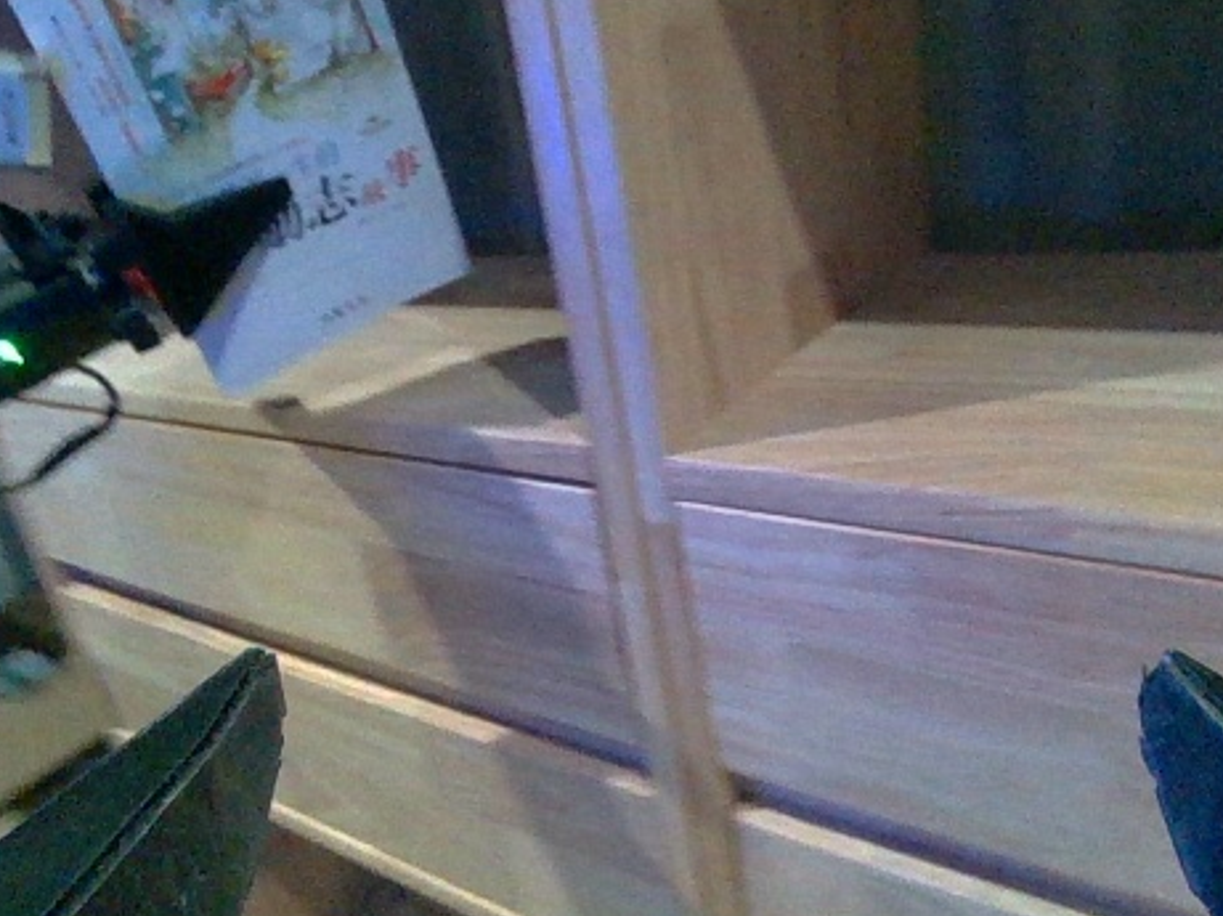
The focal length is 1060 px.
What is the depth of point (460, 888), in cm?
67.1
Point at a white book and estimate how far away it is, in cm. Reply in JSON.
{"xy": [232, 30], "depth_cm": 43.0}
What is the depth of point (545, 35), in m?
0.37
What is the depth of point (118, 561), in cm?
75.4
